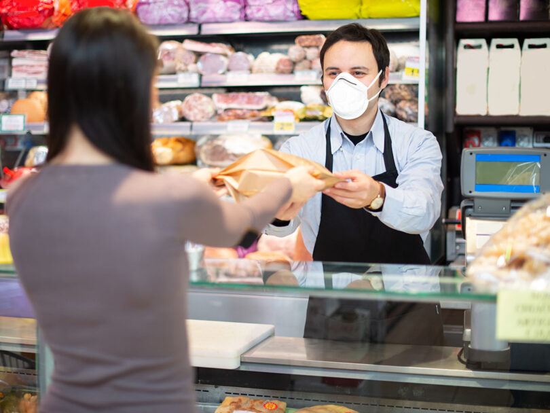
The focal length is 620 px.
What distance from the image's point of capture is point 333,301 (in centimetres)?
139

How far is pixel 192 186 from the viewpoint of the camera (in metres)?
0.89

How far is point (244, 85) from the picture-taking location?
3.98m

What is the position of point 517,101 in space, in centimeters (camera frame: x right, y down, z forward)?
(149, -64, 379)

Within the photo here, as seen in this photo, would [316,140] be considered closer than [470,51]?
Yes

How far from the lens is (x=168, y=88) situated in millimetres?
4535

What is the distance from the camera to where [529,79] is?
12.3ft

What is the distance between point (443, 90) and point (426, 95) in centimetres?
50

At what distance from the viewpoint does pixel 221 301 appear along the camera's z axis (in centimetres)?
179

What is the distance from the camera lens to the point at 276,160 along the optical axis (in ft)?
4.95

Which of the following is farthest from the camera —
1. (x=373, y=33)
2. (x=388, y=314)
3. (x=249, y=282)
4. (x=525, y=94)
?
(x=525, y=94)

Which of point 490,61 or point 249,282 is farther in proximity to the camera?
point 490,61

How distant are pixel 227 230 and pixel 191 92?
12.1ft

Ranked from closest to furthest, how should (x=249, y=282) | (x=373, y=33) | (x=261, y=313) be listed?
1. (x=249, y=282)
2. (x=261, y=313)
3. (x=373, y=33)

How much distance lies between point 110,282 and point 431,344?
976 millimetres

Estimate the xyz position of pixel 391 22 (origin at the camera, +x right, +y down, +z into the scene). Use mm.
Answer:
(695, -1100, 3691)

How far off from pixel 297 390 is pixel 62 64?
1.02 m

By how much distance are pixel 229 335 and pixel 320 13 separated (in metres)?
2.72

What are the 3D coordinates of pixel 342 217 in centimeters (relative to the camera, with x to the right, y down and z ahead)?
(24, 4, 220)

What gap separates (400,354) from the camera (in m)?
1.50

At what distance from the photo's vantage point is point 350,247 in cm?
220

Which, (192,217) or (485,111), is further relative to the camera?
(485,111)

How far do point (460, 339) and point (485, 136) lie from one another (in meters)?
2.85
